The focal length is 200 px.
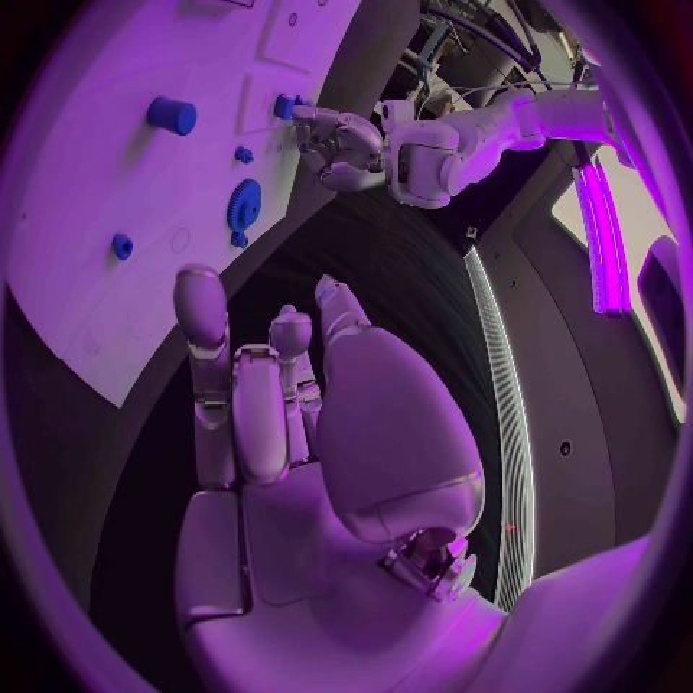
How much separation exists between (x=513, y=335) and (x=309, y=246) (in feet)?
6.000

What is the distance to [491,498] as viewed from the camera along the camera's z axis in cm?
84.0

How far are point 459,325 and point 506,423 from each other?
74.3 centimetres

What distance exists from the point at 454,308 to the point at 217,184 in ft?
5.794

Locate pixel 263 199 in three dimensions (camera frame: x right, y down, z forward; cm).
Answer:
(-12.5, -18.9, 26.7)

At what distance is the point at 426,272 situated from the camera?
1.515 m

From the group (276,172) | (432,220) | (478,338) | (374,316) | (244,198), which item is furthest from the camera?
(432,220)

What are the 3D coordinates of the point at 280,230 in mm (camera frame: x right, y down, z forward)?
(-143, -222, 422)

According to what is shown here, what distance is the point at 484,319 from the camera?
1.765 meters

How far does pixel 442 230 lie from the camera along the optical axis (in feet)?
7.398

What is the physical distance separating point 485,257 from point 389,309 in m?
2.214

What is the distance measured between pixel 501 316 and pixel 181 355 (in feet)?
7.647

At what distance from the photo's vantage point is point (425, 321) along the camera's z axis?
1.184 meters

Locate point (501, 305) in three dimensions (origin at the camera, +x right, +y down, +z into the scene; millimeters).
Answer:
(1698, -344, 1620)

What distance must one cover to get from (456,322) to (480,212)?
1912 mm

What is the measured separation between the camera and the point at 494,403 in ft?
4.218

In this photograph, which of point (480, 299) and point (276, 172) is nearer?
point (276, 172)

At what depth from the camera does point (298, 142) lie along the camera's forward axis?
0.231m

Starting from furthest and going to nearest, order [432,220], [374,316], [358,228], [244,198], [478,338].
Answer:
[432,220] > [478,338] > [358,228] > [374,316] > [244,198]

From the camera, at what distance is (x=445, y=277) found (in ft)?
5.561

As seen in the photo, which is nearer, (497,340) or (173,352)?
(173,352)

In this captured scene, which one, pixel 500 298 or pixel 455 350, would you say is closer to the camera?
pixel 455 350

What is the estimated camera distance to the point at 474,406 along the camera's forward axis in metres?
1.110
